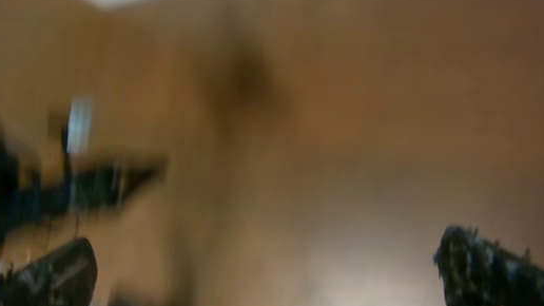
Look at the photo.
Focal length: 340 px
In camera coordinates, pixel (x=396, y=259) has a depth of 46.9 cm.
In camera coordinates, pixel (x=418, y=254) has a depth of 45.6 cm.
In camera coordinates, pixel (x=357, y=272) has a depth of 49.4 cm.
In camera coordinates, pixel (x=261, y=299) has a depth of 57.1 cm.
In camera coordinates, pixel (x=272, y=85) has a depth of 63.1 cm.
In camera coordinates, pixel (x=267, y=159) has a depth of 61.0 cm.
